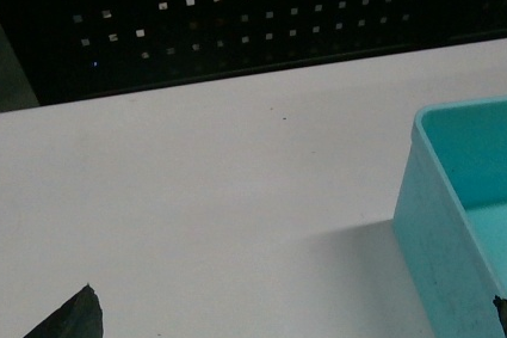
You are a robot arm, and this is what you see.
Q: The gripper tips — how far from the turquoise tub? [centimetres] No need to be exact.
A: 29
